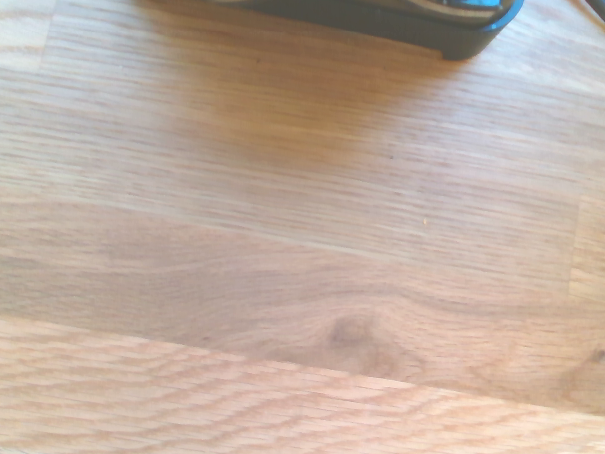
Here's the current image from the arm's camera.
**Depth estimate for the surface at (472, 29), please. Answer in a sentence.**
The surface at (472, 29) has a depth from the camera of 0.255 meters.

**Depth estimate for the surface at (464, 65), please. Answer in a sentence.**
The surface at (464, 65) has a depth from the camera of 0.283 meters.

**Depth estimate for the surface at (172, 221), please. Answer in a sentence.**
The surface at (172, 221) has a depth from the camera of 0.255 meters.

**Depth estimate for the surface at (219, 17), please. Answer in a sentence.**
The surface at (219, 17) has a depth from the camera of 0.266 meters.

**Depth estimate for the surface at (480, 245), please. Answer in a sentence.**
The surface at (480, 245) has a depth from the camera of 0.276 meters.

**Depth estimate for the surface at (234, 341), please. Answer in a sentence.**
The surface at (234, 341) has a depth from the camera of 0.255 meters.

